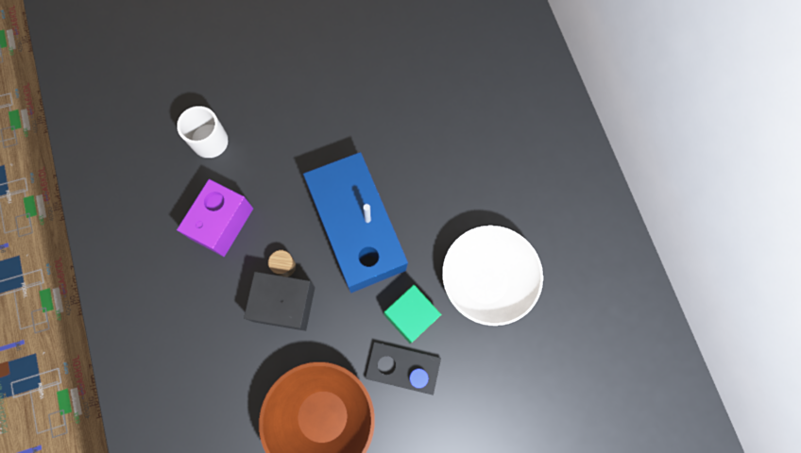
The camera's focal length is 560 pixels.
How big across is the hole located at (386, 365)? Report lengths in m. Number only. 0.027
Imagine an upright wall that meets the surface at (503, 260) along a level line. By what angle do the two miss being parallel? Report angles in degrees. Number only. 49
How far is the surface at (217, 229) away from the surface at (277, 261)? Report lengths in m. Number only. 0.098
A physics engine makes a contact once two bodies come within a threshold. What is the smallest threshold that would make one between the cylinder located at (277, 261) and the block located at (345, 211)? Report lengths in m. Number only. 0.062
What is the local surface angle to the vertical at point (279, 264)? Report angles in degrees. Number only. 90
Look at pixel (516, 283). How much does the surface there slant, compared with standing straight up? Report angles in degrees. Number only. 47
